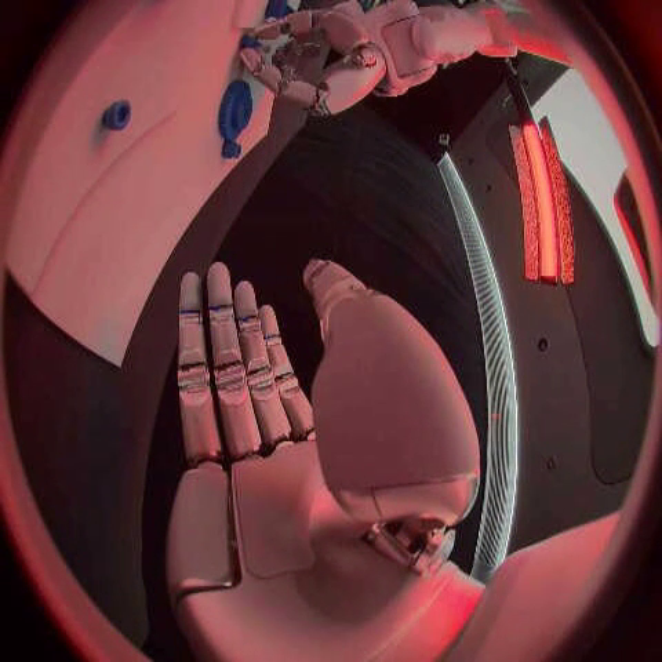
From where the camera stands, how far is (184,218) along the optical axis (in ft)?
0.518

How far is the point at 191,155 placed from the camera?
0.123 meters

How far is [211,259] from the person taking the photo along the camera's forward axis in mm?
290

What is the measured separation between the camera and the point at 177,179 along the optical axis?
12.1 cm
